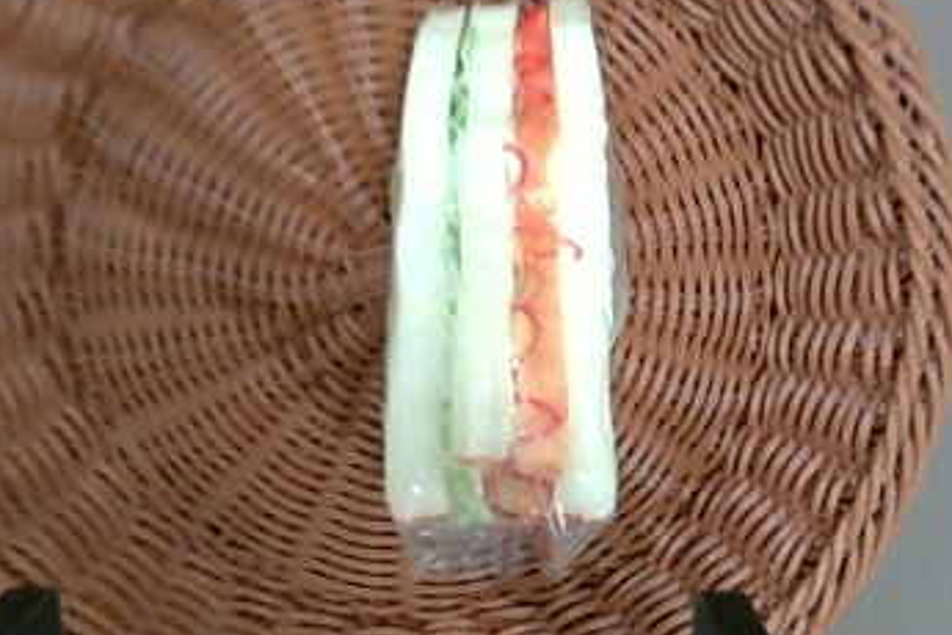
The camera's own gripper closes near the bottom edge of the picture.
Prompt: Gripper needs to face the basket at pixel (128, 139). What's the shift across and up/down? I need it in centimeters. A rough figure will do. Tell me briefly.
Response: 9cm left and 6cm up to line up with the basket.

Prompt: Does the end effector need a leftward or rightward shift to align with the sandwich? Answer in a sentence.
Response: I'm going with right.

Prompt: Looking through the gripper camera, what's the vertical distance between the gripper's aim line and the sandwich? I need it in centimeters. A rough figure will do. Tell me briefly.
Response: Approximately 4cm up.

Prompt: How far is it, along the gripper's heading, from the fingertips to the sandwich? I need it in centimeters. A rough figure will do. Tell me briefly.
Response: About 7cm.

